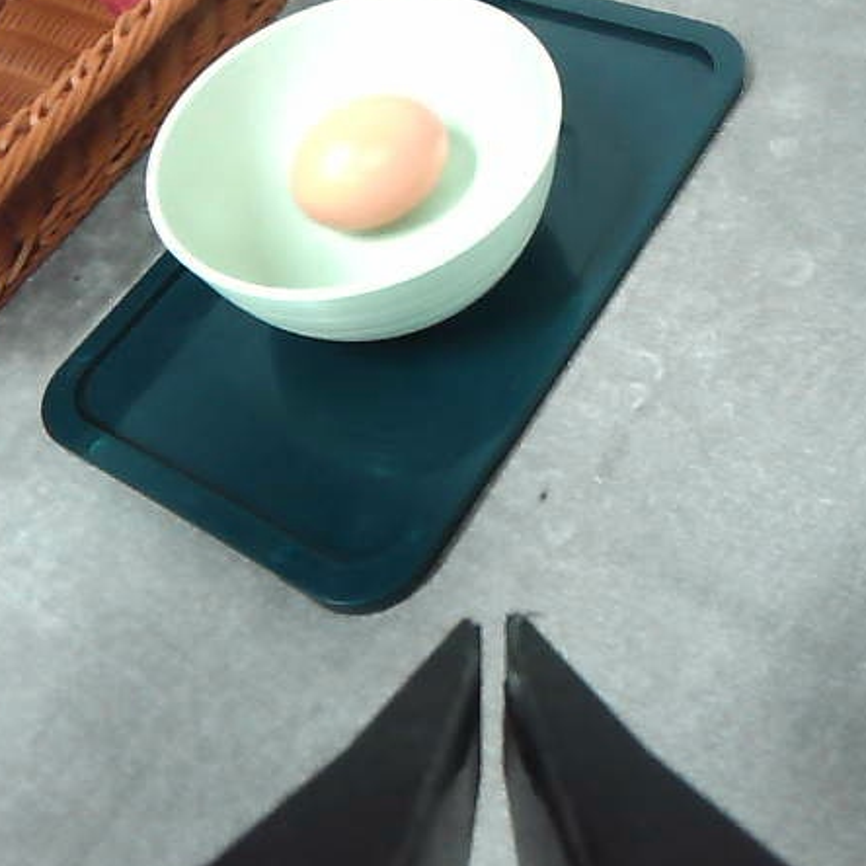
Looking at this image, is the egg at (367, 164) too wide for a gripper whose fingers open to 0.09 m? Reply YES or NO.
NO
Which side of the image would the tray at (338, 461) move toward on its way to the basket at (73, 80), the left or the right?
left
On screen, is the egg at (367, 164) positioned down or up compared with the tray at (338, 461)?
up
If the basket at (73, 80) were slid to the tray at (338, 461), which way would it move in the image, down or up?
down
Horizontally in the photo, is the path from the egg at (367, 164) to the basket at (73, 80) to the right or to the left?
left
